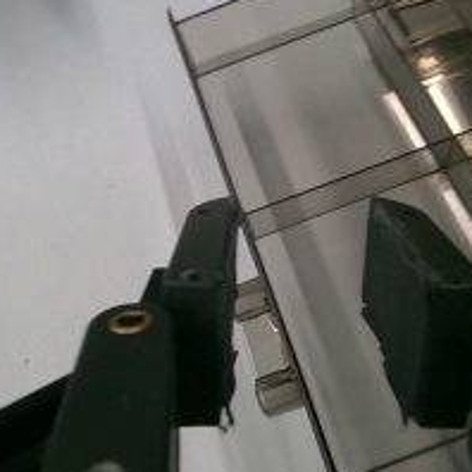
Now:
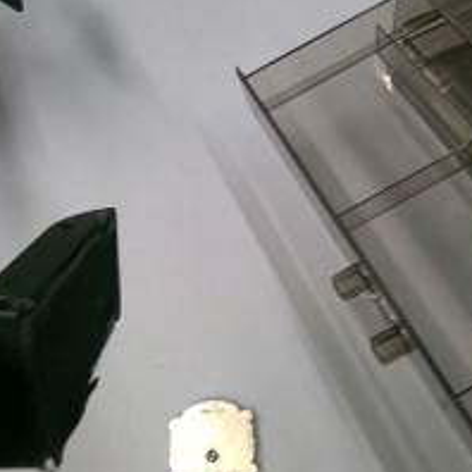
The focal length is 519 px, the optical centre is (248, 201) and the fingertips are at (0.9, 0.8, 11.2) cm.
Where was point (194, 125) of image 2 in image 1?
[134, 80]
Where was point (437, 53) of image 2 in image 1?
[429, 37]
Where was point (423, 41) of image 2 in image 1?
[412, 16]
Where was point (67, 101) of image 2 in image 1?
[1, 33]
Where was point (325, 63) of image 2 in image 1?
[284, 25]
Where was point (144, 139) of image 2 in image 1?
[75, 89]
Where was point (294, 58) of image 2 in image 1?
[243, 7]
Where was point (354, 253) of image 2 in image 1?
[256, 265]
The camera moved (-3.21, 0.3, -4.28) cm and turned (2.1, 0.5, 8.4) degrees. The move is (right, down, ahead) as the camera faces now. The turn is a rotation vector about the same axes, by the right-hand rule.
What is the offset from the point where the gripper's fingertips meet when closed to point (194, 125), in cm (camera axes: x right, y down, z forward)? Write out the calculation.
In image 1: (134, 80)
Lens distortion: small
With the camera's turn undone = (134, 80) rotated by (-2.1, -0.5, -8.4) degrees = (115, 118)
Disparity in x = 115 − 194 = -79 px
Pixels from centre = 115 − 248 = -133 px
Depth = (focal length × move right − pixels from centre × move ahead) ÷ disparity = (519 × (-3.21) − (-133) × (-4.28)) ÷ (-79) = (-1665.99 − 569.24) ÷ (-79) = -2235.23 ÷ (-79) = 28.3 cm
Right of the camera = (x − centre x) × depth ÷ focal length = (194 − 248) × 28.3 ÷ 519 = -2.9 cm
Down from the camera = (y − centre y) × depth ÷ focal length = (125 − 201) × 28.3 ÷ 519 = -4.1 cm
From the fingertips = (right, down, depth) − fingertips = (-2.9, -4.1, 28.3) − (0.9, 0.8, 11.2) = (-3.8, -4.9, 17.1) cm
Between the fingers? no
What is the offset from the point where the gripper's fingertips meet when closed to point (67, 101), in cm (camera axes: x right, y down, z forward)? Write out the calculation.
In image 1: (1, 33)
Lens distortion: small
With the camera's turn undone = (1, 33) rotated by (-2.1, -0.5, -8.4) degrees = (-23, 91)
Disparity in x = -23 − 67 = -90 px
Pixels from centre = -23 − 248 = -271 px
Depth = (focal length × move right − pixels from centre × move ahead) ÷ disparity = (519 × (-3.21) − (-271) × (-4.28)) ÷ (-90) = (-1665.99 − 1159.88) ÷ (-90) = -2825.87 ÷ (-90) = 31.4 cm
Right of the camera = (x − centre x) × depth ÷ focal length = (67 − 248) × 31.4 ÷ 519 = -11.0 cm
Down from the camera = (y − centre y) × depth ÷ focal length = (101 − 201) × 31.4 ÷ 519 = -6.1 cm
From the fingertips = (right, down, depth) − fingertips = (-11.0, -6.1, 31.4) − (0.9, 0.8, 11.2) = (-11.9, -6.9, 20.2) cm
Between the fingers? no
